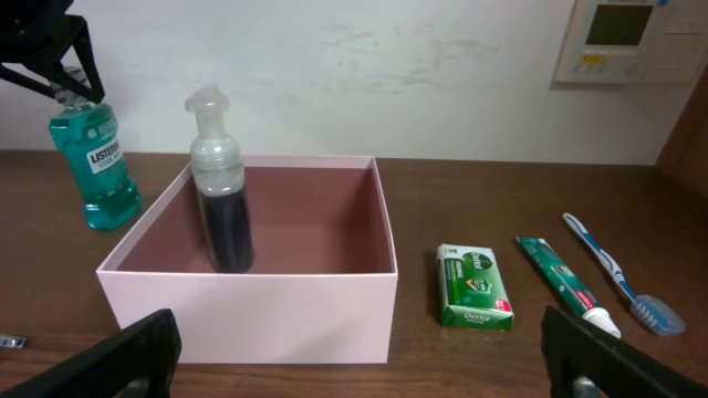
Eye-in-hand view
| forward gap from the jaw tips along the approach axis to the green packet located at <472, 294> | 17 cm. |
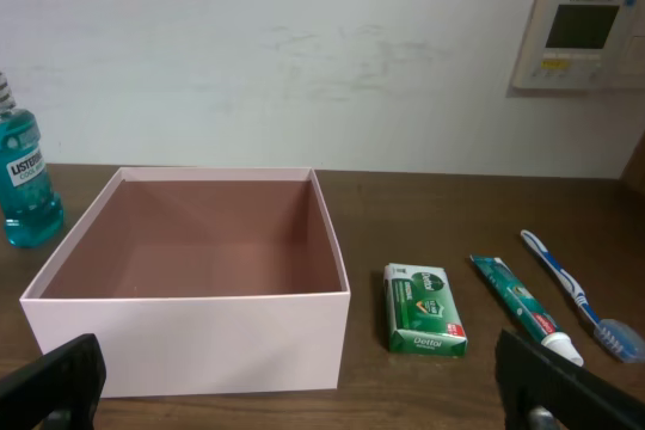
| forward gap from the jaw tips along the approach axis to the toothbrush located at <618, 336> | 17 cm. |
